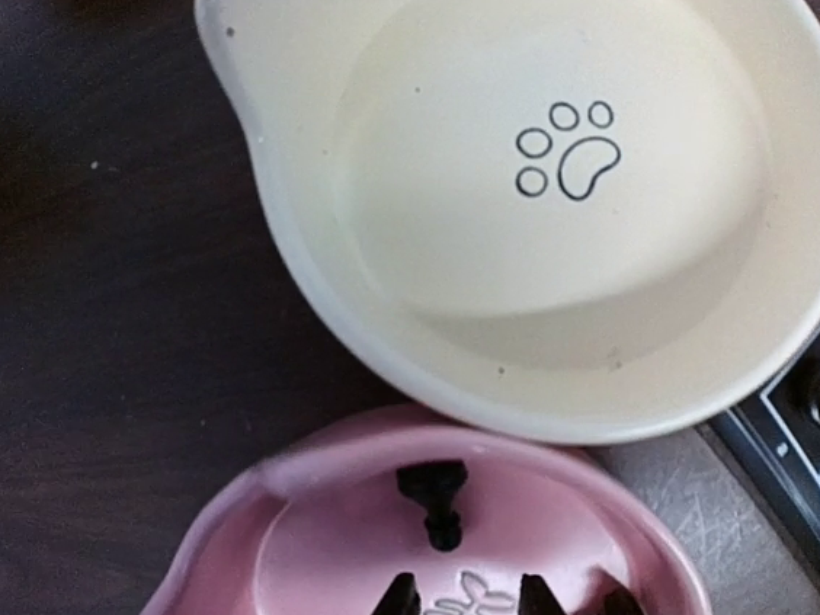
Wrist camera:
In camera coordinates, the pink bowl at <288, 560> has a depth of 116 mm.
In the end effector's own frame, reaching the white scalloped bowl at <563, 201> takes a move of 21 mm to the right, 72 mm up and 49 mm forward.
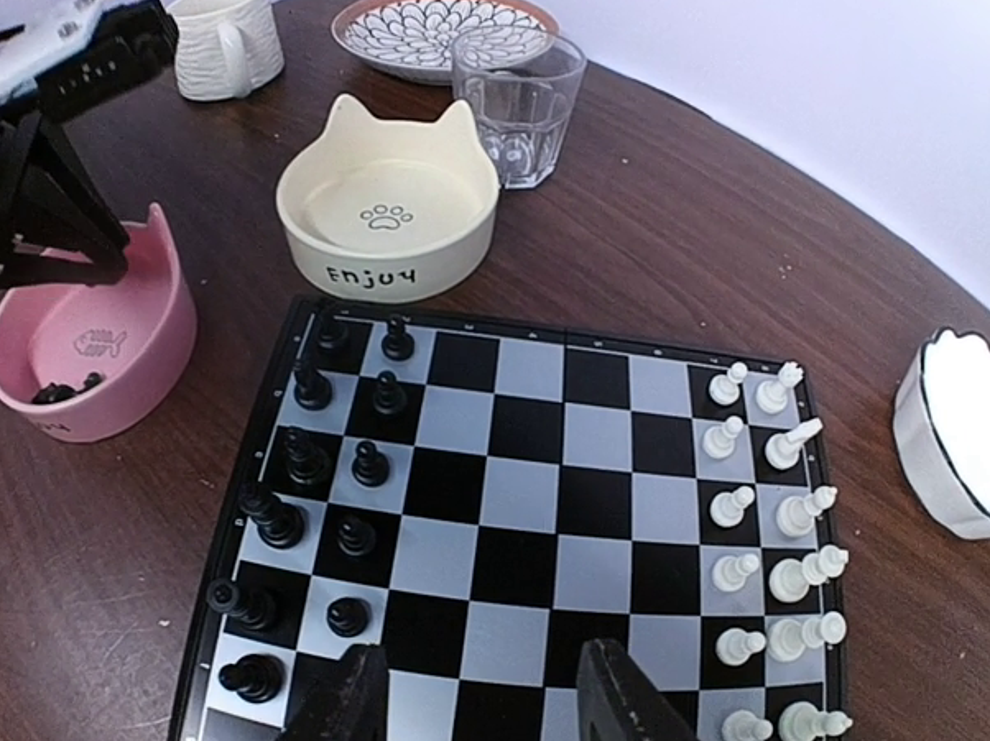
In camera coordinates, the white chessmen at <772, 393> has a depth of 254 mm.
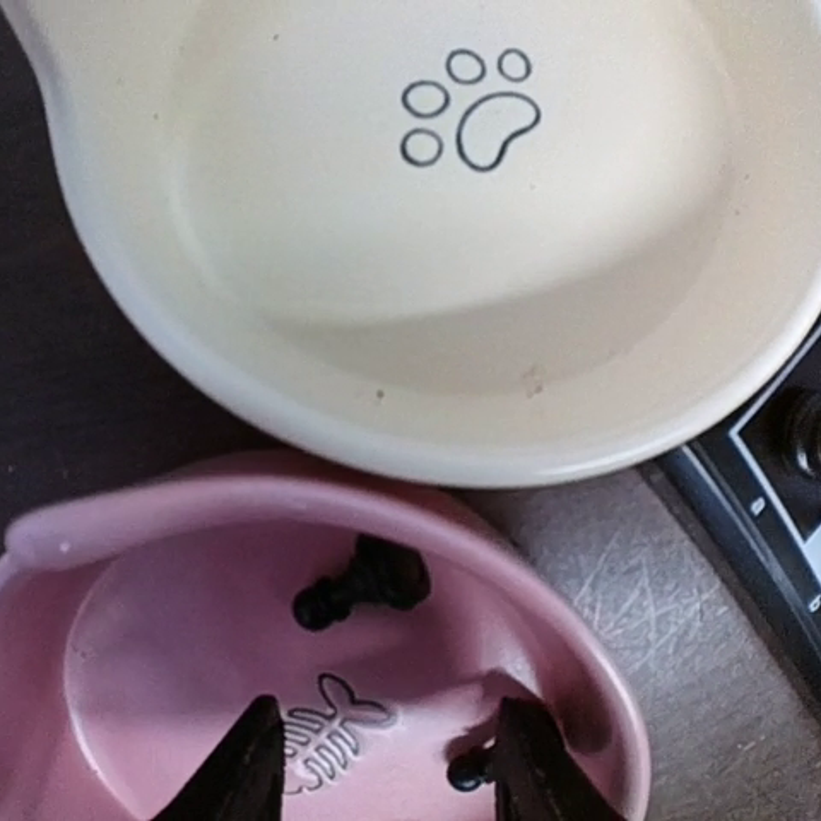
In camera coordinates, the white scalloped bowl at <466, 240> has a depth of 94 mm.
